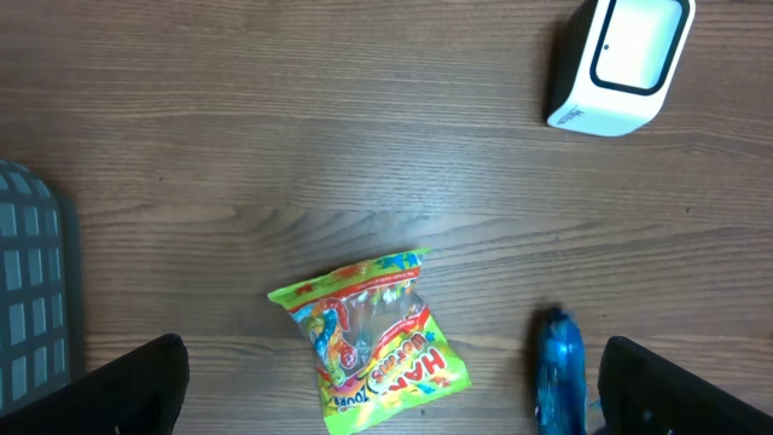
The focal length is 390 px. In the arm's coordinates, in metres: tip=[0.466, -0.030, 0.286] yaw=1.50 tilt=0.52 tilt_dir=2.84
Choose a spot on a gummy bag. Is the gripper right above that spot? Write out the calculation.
Gummy bag: at (390, 367)
Spot straight below the gripper: (350, 271)
Offset right in the image ≈ 0.037 m
Offset up in the image ≈ -0.089 m
Image right, in the arm's axes = (cos(yaw), sin(yaw)) = (cos(1.50), sin(1.50)) = (0.071, 0.997)
Image up, in the arm's axes = (-sin(yaw), cos(yaw)) = (-0.997, 0.071)
Move = offset right × image right + offset up × image up = 0.037 × (0.071, 0.997) + (-0.089) × (-0.997, 0.071) = (0.091, 0.031) m
New position = tip + move = (0.466, -0.030) + (0.091, 0.031) = (0.557, 0.001) m
Length of the move = √(0.091² + 0.031²) = 0.096 m
Lined up (within 0.02 m)? 0.096 ≥ 0.02, so no
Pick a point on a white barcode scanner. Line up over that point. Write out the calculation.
White barcode scanner: at (626, 34)
Spot straight below the gripper: (350, 271)
Offset right in the image ≈ 0.235 m
Offset up in the image ≈ 0.208 m
Image right, in the arm's axes = (cos(yaw), sin(yaw)) = (cos(1.50), sin(1.50)) = (0.071, 0.997)
Image up, in the arm's axes = (-sin(yaw), cos(yaw)) = (-0.997, 0.071)
Move = offset right × image right + offset up × image up = 0.235 × (0.071, 0.997) + 0.208 × (-0.997, 0.071) = (-0.191, 0.249) m
New position = tip + move = (0.466, -0.030) + (-0.191, 0.249) = (0.275, 0.219) m
Length of the move = √((-0.191)² + 0.249²) = 0.314 m
Lined up already (within 0.02 m)? 0.314 ≥ 0.02, so no
